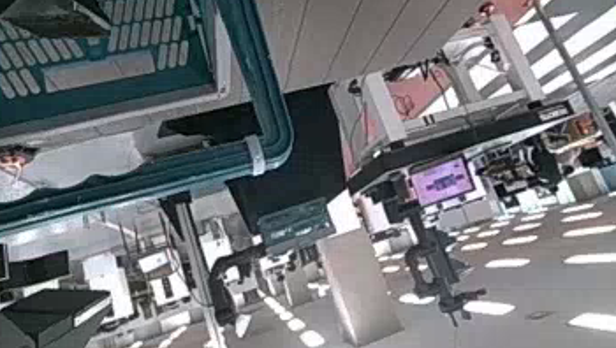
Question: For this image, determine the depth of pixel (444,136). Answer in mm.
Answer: ~2061 millimeters.

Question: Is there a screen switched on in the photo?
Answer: Yes, one is lit.

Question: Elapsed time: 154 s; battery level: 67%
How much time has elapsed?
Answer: The elapsed time is 154 s.

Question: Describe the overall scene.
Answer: The view is tilted and shows a large, cluttered indoor workspace with tables, equipment and a lit screen. Part of a teal slatted container fills the upper left, with a pale panelled surface beside it. Bright patches of light fall across the grey floor in the background.

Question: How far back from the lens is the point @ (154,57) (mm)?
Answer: ~337 millimeters.

